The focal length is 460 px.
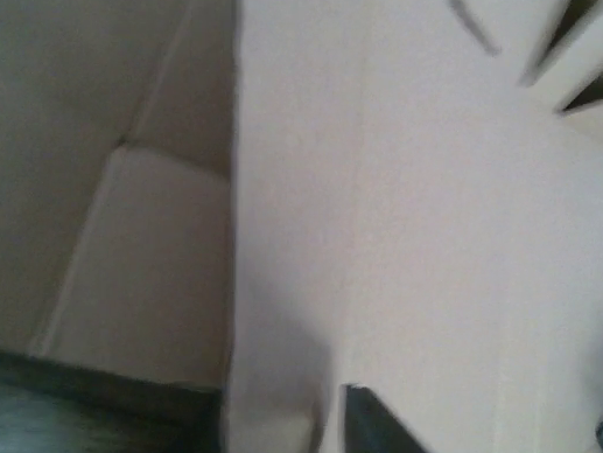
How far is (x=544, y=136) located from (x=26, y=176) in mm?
311

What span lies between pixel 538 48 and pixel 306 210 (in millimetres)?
230

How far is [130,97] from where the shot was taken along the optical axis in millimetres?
130

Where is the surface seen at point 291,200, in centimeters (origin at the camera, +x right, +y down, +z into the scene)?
(-0.4, -0.8, 15.0)

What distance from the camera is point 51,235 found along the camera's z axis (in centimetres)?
11.4

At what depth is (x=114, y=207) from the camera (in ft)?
0.404

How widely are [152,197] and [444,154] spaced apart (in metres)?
0.156

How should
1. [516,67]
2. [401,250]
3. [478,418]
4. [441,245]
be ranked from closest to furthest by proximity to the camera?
[401,250] < [441,245] < [478,418] < [516,67]

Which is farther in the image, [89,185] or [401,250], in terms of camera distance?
[401,250]

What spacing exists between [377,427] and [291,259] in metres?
0.081

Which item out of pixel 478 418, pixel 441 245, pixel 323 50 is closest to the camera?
pixel 323 50

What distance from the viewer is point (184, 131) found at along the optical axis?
141 millimetres

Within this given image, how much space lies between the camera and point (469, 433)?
0.815ft

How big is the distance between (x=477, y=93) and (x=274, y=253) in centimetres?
17.4

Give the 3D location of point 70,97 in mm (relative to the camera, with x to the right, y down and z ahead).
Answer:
(-61, -34, 120)

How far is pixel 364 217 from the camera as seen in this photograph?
0.613 ft

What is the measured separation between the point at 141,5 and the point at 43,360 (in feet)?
0.337

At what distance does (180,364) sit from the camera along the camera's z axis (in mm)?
130

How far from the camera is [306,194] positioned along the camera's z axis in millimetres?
157

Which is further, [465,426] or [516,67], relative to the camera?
[516,67]

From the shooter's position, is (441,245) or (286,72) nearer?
(286,72)

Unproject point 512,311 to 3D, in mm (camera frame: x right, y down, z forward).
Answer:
(132, 53, 284)

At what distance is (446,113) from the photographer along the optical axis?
23.2cm
